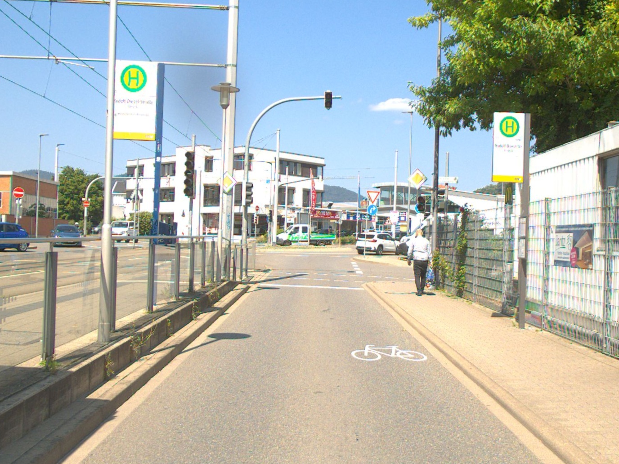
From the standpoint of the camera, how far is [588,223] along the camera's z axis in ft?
37.3

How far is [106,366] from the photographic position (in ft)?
23.1

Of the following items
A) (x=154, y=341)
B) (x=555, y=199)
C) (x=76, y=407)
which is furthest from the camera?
(x=555, y=199)

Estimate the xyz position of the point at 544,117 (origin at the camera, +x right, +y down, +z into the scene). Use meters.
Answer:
(5.57, -2.60, 17.03)

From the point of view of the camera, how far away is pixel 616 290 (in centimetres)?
1020

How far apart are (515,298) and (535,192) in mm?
2105

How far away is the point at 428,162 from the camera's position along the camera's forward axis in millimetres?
20667

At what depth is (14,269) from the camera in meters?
21.7

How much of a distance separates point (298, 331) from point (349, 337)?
1117 mm

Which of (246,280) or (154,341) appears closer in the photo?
(154,341)

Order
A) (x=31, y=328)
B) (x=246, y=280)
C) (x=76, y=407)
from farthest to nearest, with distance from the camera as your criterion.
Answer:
(x=246, y=280) → (x=31, y=328) → (x=76, y=407)

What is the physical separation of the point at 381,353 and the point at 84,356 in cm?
404

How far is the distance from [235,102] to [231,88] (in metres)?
3.02

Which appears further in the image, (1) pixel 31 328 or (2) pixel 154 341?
(2) pixel 154 341

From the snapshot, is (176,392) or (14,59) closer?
(176,392)

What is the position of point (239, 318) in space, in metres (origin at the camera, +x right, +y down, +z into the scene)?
(-1.28, 1.50, 13.22)

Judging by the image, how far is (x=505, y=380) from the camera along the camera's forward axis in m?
7.51

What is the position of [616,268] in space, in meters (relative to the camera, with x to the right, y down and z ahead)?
(4.42, 0.50, 10.33)

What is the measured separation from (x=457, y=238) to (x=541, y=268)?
4423 millimetres

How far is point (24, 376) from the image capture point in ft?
18.8

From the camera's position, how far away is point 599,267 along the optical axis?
9576mm

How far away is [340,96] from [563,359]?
1905 cm

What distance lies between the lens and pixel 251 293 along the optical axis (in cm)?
1823
